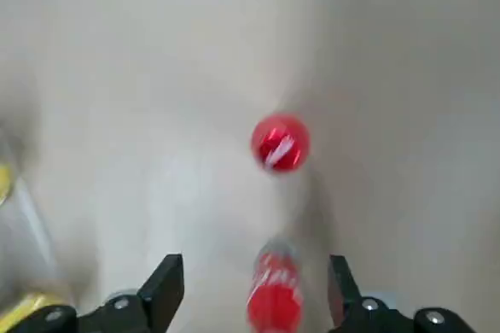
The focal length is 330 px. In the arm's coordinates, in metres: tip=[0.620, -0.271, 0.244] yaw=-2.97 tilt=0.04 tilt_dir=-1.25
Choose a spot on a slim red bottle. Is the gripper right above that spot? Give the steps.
Slim red bottle: at (274, 305)
Where the gripper would land: (272, 184)
Error right in the picture ≈ 0.005 m
Error up in the picture ≈ -0.075 m
Picture right, in the arm's axes = (cos(yaw), sin(yaw)) = (cos(-2.97), sin(-2.97)) = (-0.985, -0.171)
Picture up, in the arm's axes = (-sin(yaw), cos(yaw)) = (0.171, -0.985)
Move = error right · picture right + error up · picture up = 0.005 · (-0.985, -0.171) + (-0.075) · (0.171, -0.985) = (-0.018, 0.073) m
Goal = tip + move = (0.620, -0.271) + (-0.018, 0.073) = (0.602, -0.198) m
Distance to move = √((-0.018)² + 0.073²) = 0.075 m
Lined up (within 0.02 m)? 0.075 ≥ 0.02, so no
